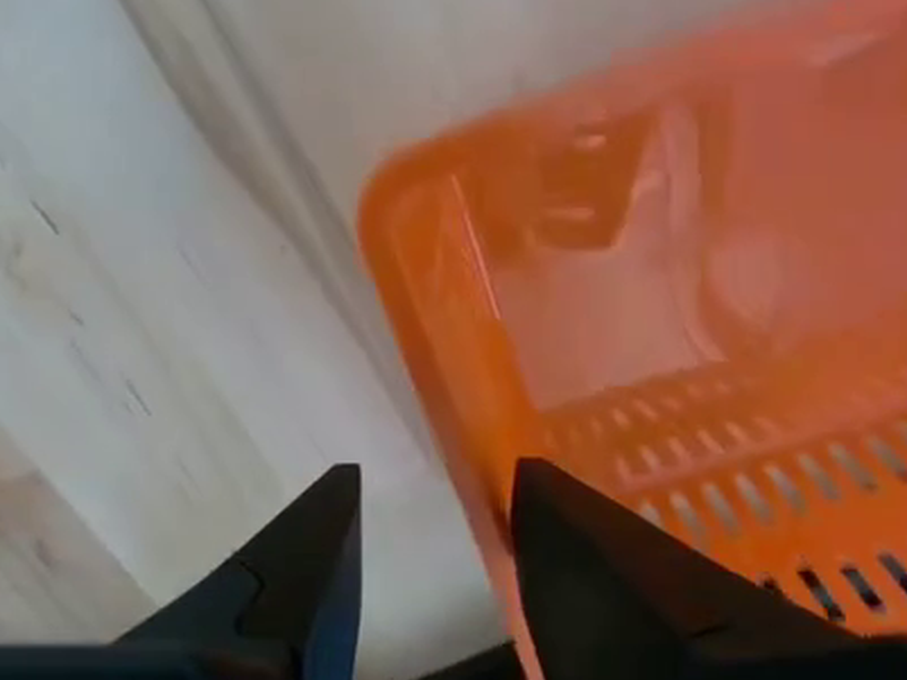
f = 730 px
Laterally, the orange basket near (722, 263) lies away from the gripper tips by sixty-three millimetres to the right.
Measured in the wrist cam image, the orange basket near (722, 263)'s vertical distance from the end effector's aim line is twenty-three millimetres up.
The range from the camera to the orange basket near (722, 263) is one hundred fifty millimetres.
